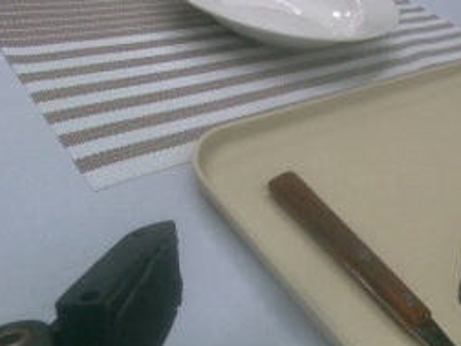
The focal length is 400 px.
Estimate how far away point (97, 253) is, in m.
0.172
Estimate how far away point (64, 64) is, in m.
0.261
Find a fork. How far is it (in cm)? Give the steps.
Position in the image: (370, 275)
Edge pixels: (400, 322), (421, 302)
Size in the image = sqrt((421 - 400)^2 + (322 - 302)^2) = 29 px
Real size ≈ 1.3 cm
Distance from the camera = focal length * real size / size in the image = 400 * 1.3 / 29 = 17.9 cm
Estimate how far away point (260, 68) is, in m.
0.306
